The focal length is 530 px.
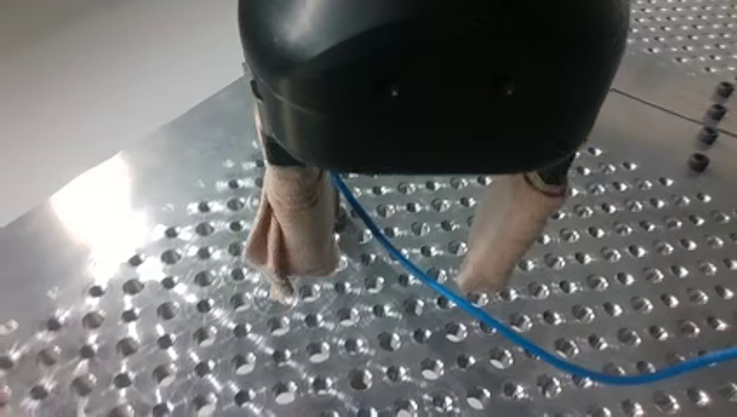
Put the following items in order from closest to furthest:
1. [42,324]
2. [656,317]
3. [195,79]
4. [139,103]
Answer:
[42,324]
[656,317]
[139,103]
[195,79]

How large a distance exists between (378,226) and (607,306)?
108 millimetres

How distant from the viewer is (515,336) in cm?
21.4

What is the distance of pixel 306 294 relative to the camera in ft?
0.745

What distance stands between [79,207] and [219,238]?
0.228ft

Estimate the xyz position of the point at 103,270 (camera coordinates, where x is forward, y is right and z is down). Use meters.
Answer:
(0.226, -0.116, 0.019)

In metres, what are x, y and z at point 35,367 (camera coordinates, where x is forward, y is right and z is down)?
(0.196, -0.126, 0.053)

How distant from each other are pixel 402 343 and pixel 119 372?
0.107 meters

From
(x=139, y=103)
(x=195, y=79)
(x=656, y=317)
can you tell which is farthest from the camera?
(x=195, y=79)

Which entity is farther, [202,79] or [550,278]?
[202,79]

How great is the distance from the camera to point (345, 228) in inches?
9.87

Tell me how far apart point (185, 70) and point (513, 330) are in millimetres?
250

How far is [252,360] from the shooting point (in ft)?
0.670

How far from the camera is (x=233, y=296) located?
222mm

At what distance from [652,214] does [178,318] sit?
0.231 meters

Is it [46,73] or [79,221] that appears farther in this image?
[46,73]

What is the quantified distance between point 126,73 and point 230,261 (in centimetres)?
16.5

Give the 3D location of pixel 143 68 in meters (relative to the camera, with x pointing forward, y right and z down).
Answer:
(0.327, -0.143, -0.097)

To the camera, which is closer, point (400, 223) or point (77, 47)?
point (400, 223)

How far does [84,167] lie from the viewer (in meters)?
0.267

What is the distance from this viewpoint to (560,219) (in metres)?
0.263

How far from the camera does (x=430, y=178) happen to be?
0.911 feet

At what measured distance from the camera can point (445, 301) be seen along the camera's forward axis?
227mm
